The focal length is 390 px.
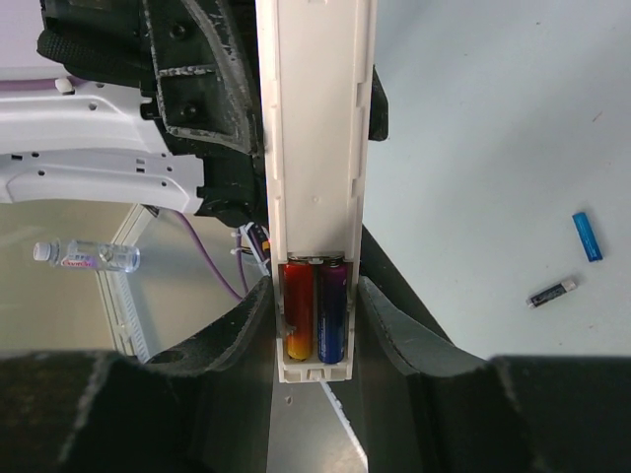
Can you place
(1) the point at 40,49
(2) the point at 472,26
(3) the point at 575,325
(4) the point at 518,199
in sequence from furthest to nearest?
(2) the point at 472,26 → (4) the point at 518,199 → (3) the point at 575,325 → (1) the point at 40,49

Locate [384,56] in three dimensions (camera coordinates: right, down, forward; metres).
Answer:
(0.083, -0.235, 0.494)

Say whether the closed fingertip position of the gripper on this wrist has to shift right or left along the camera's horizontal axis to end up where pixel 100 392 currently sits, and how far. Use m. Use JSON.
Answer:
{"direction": "left", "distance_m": 0.017}

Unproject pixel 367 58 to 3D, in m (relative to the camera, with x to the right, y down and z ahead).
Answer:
(0.014, -0.052, 0.110)

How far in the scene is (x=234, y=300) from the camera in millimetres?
614

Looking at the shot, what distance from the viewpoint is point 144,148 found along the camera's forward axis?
31.0 cm

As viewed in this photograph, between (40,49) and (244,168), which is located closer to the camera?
(40,49)

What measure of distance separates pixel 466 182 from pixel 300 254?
0.32 metres

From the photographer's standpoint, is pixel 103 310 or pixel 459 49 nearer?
pixel 459 49

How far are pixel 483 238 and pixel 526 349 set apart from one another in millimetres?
111

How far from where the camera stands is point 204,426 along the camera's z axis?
0.101 feet

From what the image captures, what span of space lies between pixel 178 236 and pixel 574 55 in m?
0.66

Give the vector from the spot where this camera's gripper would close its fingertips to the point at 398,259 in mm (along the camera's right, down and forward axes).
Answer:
(92, 7, 296)

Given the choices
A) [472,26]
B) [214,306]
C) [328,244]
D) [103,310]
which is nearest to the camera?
[328,244]

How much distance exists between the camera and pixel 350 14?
10.5 cm

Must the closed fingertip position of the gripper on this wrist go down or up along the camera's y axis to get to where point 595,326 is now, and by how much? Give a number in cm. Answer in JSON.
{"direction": "down", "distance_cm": 5.7}

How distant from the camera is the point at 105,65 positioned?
0.23m

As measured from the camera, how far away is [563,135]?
35.4 centimetres

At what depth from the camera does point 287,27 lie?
104 mm

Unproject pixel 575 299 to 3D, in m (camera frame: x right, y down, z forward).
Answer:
(0.223, 0.052, 0.332)

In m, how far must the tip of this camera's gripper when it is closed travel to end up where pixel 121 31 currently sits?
0.18

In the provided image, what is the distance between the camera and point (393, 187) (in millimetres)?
461

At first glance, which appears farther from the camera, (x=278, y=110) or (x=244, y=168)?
(x=244, y=168)

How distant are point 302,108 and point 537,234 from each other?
0.32m

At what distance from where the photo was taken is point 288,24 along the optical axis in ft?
0.34

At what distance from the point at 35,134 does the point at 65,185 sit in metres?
0.09

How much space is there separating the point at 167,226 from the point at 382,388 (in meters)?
0.80
